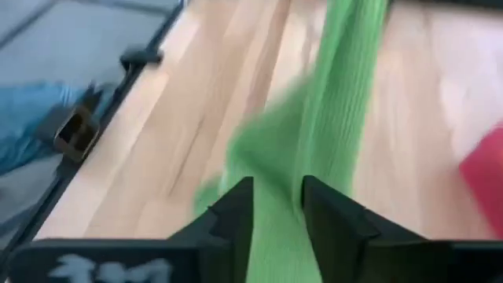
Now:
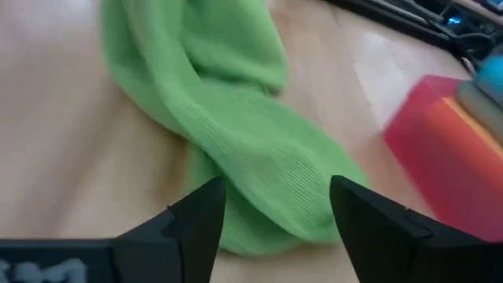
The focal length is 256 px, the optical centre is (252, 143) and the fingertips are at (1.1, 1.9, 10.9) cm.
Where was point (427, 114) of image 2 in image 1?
[497, 160]
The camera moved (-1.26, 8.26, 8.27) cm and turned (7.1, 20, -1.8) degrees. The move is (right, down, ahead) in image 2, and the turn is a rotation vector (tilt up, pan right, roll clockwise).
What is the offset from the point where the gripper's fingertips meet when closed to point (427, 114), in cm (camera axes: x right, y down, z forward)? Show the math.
Same point in image 1: (497, 160)
Lens distortion: small
Without the rotation = (497, 160) rotated by (-7.1, -20, 1.8) degrees = (366, 190)
Parallax in y = 190 - 114 = 76 px
Pixels from centre = 190 - 143 = 47 px
Depth = (focal length * move down - pixels from centre * move ahead) / parallax = (256 * 8.26 - 47 * 8.27) / 76 = (2114.56 - 388.69) / 76 = 1725.87 / 76 = 22.7 cm
Right of the camera: about 15.8 cm
Down from the camera: about -2.6 cm
From the fingertips = (right, down, depth) - fingertips = (15.8, -2.6, 22.7) - (1.1, 1.9, 10.9) = (14.7, -4.5, 11.8) cm
Between the fingers? no
